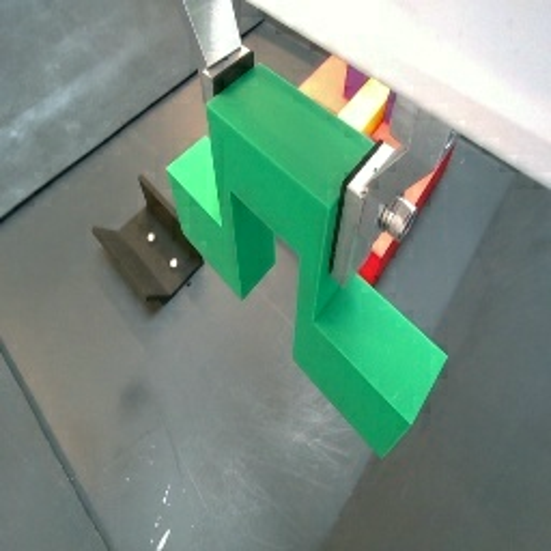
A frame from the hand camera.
**Question:** For this image, determine the depth of point (429, 130).
**Answer:** Approx. 0.085 m

**Question:** nearer the camera? point (461, 235) or point (112, 465)
**Answer:** Point (112, 465)

**Question:** Is point (534, 295) or is point (26, 205) the farther one from the camera?
**Answer:** Point (26, 205)

